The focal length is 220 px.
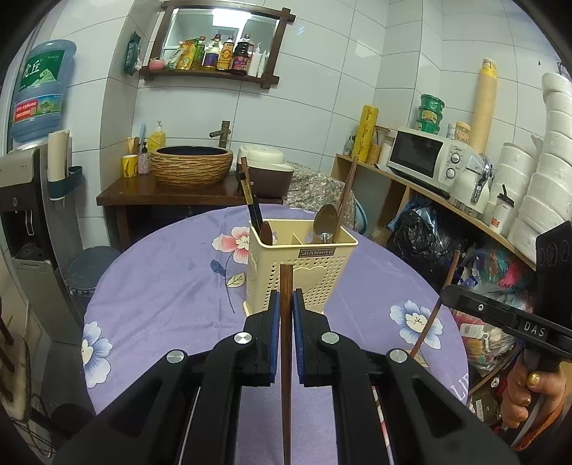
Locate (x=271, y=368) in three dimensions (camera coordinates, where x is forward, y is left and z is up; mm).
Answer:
(69, 6, -46)

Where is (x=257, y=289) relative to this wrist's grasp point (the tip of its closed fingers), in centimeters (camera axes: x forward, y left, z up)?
(15.2, 3.8, -3.0)

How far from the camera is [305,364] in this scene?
2.73 inches

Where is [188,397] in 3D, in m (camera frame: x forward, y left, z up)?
(0.058, 0.036, -0.057)

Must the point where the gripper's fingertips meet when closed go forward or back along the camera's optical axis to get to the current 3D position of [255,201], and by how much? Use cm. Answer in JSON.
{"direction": "forward", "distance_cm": 13.3}

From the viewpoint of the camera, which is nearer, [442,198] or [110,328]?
[110,328]

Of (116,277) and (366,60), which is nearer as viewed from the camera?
(116,277)

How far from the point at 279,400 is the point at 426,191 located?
36.03 inches

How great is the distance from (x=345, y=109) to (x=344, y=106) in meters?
0.02

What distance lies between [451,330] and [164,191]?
3.330 ft

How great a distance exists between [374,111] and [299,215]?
0.91 metres

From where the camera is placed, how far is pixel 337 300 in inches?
16.24

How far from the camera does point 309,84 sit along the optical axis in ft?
3.54

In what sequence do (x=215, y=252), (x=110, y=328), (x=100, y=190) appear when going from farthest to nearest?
(x=100, y=190) → (x=215, y=252) → (x=110, y=328)

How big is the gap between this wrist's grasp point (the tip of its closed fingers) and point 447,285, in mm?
135

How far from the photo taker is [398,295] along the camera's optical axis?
45.4cm

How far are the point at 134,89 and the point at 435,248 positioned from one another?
161.3 cm

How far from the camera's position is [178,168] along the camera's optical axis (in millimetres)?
727

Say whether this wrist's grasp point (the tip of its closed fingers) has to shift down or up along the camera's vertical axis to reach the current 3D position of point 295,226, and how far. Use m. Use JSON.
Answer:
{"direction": "up", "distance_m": 0.055}

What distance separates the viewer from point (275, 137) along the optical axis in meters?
1.20

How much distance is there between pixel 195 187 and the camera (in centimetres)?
81.5

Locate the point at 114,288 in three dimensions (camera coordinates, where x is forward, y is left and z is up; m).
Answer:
(0.299, 0.309, -0.087)

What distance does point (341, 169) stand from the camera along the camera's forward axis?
4.666 feet

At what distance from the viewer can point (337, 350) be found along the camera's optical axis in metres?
0.07

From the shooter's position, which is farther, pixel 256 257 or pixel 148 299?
pixel 148 299

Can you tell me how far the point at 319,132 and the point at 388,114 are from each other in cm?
47.6

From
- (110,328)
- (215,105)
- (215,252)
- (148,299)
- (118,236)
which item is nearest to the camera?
(110,328)
